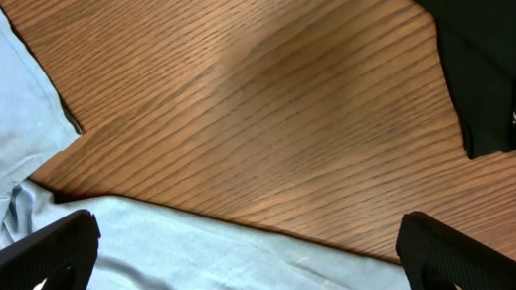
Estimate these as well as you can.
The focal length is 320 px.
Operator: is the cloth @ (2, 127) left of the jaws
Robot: yes
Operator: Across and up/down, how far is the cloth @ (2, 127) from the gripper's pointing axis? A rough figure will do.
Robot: left by 22 centimeters, down by 6 centimeters
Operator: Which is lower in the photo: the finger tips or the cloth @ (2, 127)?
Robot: the finger tips
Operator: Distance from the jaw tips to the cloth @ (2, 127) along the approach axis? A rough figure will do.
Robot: approx. 18 centimeters
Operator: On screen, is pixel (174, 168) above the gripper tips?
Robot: yes
